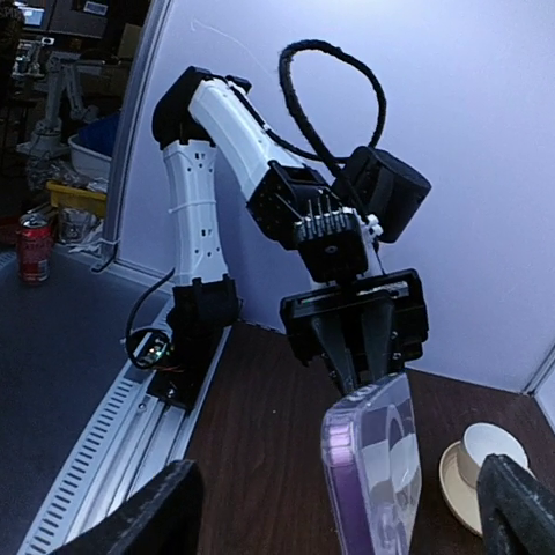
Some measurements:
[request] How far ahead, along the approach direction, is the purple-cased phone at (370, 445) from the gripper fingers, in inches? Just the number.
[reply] 0.5
